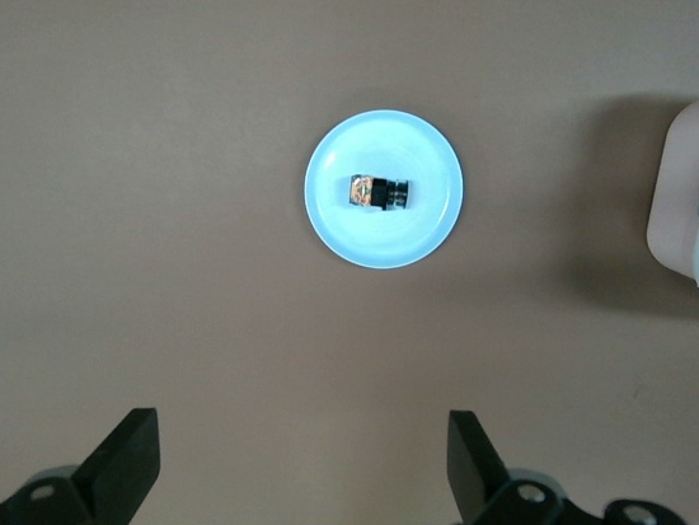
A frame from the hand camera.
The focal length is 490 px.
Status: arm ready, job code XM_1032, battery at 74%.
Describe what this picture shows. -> A small object with a black end and a patterned, see-through-looking end lies on a light blue plate on a plain greyish-beige surface, with a whitish rounded object at the right edge and two dark gripper fingers at the bottom.
Say the depth of the point @ (380, 192). (Unit: centimetres) Number only. -> 57
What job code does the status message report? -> The job code reported is XM_1032.
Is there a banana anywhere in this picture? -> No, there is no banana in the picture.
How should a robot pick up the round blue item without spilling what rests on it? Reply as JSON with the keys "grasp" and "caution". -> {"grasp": "grip the rim gently and keep it level while lifting", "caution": "move slowly so the small object on top does not slide off"}
